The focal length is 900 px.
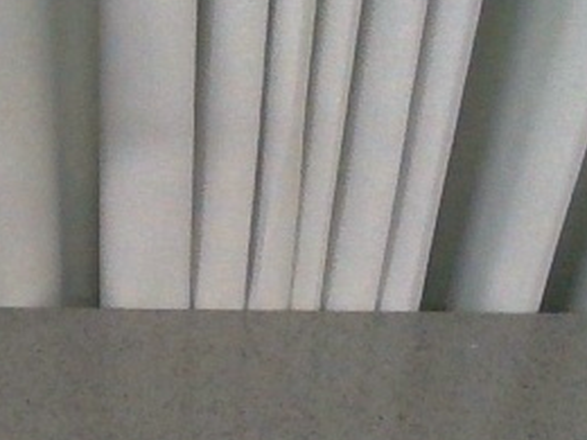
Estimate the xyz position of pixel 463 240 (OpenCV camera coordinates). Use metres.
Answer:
(0.113, 0.015, 0.638)

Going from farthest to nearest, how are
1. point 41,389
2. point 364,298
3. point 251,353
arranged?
1. point 364,298
2. point 251,353
3. point 41,389

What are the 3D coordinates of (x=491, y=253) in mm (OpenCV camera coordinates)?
(129, 24, 629)

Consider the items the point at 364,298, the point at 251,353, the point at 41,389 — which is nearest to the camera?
the point at 41,389

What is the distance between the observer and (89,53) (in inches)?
20.96

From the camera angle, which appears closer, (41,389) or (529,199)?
(41,389)

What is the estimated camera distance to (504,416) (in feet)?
1.740

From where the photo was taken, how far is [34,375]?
0.514 metres

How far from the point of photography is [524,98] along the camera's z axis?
0.578m

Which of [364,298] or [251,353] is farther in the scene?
[364,298]

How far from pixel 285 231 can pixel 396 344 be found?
0.100m

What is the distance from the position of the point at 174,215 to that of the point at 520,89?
220 millimetres

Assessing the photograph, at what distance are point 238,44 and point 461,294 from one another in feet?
0.835

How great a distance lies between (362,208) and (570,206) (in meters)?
0.157

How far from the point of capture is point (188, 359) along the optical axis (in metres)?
0.545

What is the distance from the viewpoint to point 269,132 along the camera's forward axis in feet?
1.765

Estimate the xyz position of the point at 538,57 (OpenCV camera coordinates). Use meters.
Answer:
(0.139, -0.093, 0.562)

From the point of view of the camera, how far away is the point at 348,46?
0.516 metres

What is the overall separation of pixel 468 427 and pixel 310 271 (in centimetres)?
14.6

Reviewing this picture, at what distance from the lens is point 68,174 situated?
0.565m

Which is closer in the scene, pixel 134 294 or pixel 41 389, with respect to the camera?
pixel 41 389

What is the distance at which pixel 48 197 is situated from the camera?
556mm

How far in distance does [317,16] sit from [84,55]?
138mm
